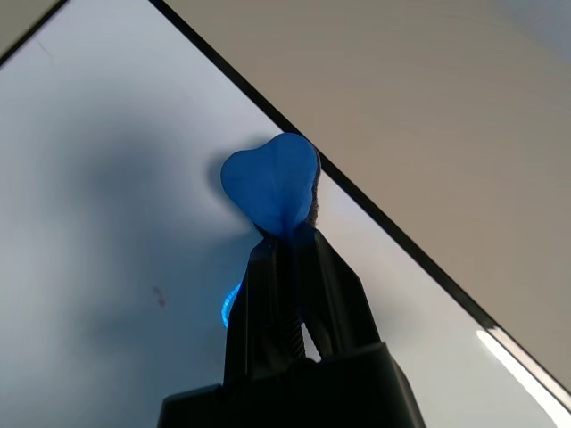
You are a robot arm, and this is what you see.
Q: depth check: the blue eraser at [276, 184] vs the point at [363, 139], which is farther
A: The point at [363, 139].
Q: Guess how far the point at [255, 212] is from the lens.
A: 14 centimeters.
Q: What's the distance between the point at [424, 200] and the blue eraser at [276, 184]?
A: 9 centimeters.
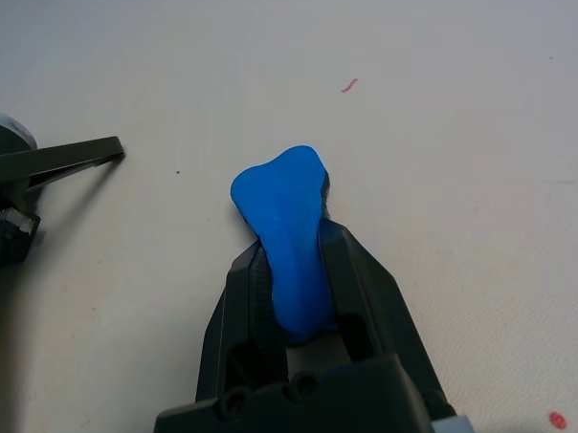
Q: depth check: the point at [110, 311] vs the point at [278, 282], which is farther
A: The point at [110, 311].
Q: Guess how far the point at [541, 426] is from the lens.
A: 10 centimeters.
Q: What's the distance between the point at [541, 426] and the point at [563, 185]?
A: 8 centimeters.
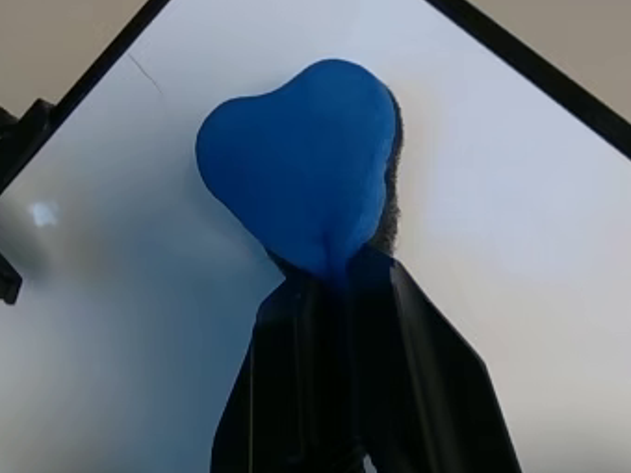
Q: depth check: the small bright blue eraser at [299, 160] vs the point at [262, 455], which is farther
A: The small bright blue eraser at [299, 160].
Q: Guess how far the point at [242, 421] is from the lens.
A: 10 centimeters.
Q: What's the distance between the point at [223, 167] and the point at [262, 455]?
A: 7 centimeters.
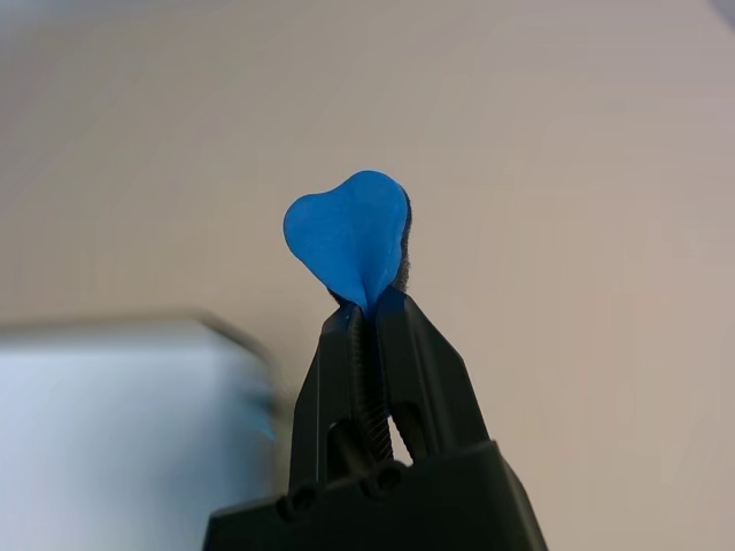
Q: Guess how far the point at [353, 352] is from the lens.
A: 10 centimeters.
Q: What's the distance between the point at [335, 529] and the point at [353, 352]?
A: 4 centimeters.
